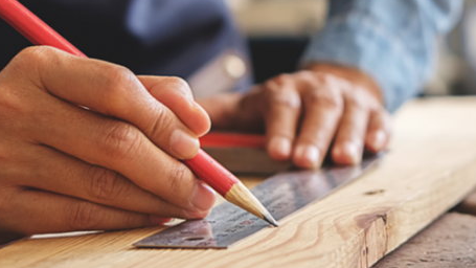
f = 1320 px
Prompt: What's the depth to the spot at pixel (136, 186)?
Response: About 23 inches.

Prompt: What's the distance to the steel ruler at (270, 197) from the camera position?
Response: It's 24 inches away.

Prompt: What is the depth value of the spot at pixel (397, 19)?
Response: Approximately 33 inches.

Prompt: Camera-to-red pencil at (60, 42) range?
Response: 23 inches, roughly.

